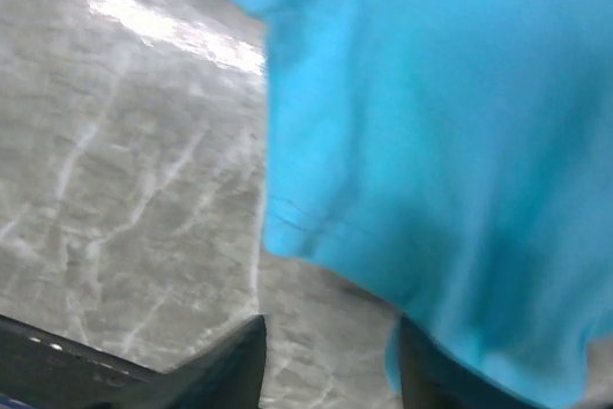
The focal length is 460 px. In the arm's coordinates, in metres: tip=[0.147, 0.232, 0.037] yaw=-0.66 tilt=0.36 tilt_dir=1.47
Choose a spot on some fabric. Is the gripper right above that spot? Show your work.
Fabric: at (488, 157)
Going straight down, the gripper lands at: (347, 282)
Offset right in the picture ≈ 0.044 m
Offset up in the picture ≈ 0.051 m
Picture right, in the arm's axes = (cos(yaw), sin(yaw)) = (cos(-0.66), sin(-0.66)) = (0.790, -0.613)
Picture up, in the arm's axes = (-sin(yaw), cos(yaw)) = (0.613, 0.790)
Move = offset right × picture right + offset up × picture up = 0.044 × (0.790, -0.613) + 0.051 × (0.613, 0.790) = (0.066, 0.013) m
Goal = tip + move = (0.147, 0.232) + (0.066, 0.013) = (0.213, 0.245) m
Length of the move = √(0.066² + 0.013²) = 0.067 m
Lined up (within 0.02 m)? 0.067 ≥ 0.02, so no
